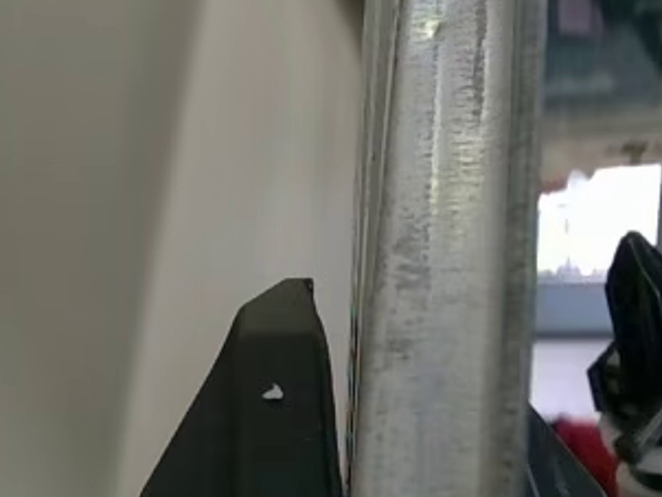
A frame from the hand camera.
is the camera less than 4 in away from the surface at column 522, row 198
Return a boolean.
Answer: true
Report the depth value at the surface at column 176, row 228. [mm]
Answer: approx. 240 mm
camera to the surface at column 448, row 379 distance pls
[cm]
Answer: approx. 5.7 cm
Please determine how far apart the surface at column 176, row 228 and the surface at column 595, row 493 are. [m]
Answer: approx. 0.181 m
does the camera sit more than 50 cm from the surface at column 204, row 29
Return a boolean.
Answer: false
